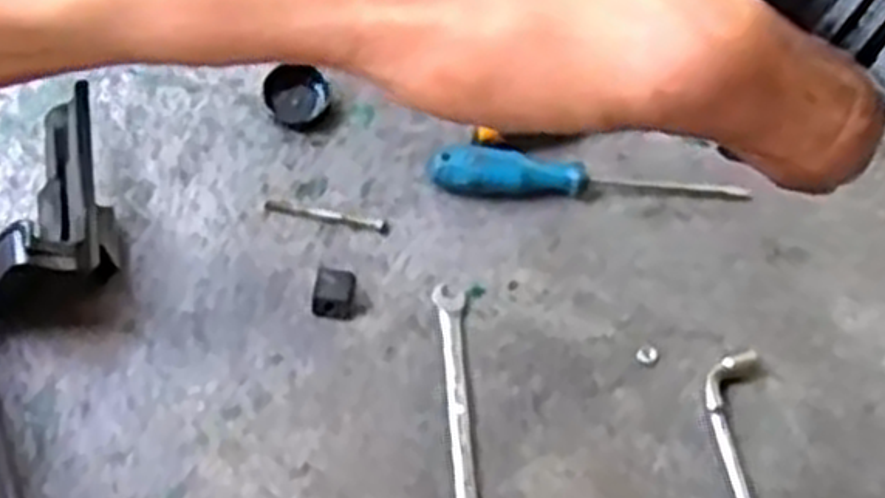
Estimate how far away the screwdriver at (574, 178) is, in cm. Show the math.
Edges: (427, 168), (747, 190)
Actual size parallel to the image plane ≈ 20.3 cm
Size in the image = √((747 - 427)² + (190 - 168)²) = 321 px
Focal length ≈ 1160 px
Distance from the camera = focal length × actual size / size in the image = 1160 × 20.3 / 321 = 73.4 cm
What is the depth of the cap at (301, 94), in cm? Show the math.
Edges: (262, 97), (332, 97)
Actual size parallel to the image plane ≈ 4.6 cm
Size in the image = 332 - 262 = 70 px
Distance from the camera = focal length × actual size / size in the image = 1160 × 4.6 / 70 = 76.2 cm
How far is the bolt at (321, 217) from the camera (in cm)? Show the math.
Edges: (264, 204), (389, 227)
Actual size parallel to the image plane ≈ 8.2 cm
Size in the image = √((389 - 264)² + (227 - 204)²) = 127 px
Distance from the camera = focal length × actual size / size in the image = 1160 × 8.2 / 127 = 74.9 cm
